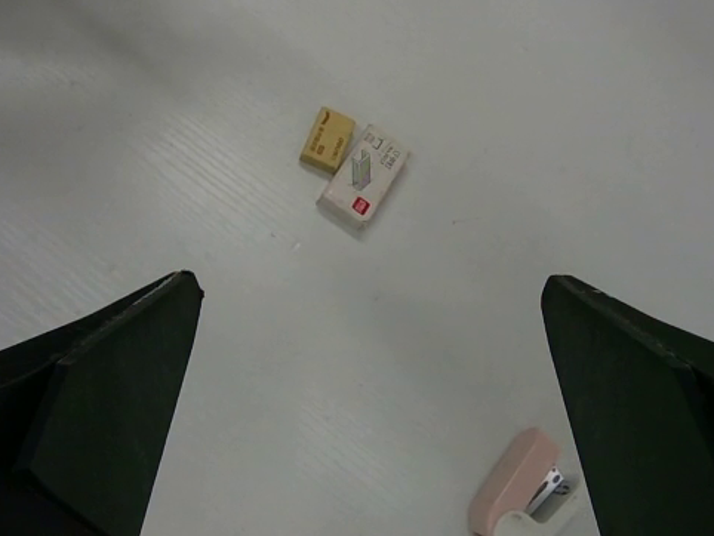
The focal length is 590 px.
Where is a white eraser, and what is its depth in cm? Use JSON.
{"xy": [360, 185], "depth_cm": 32.4}
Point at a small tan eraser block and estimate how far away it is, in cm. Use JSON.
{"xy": [328, 144], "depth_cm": 32.8}
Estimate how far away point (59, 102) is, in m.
0.304
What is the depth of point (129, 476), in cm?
10.9
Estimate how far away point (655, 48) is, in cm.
43.9
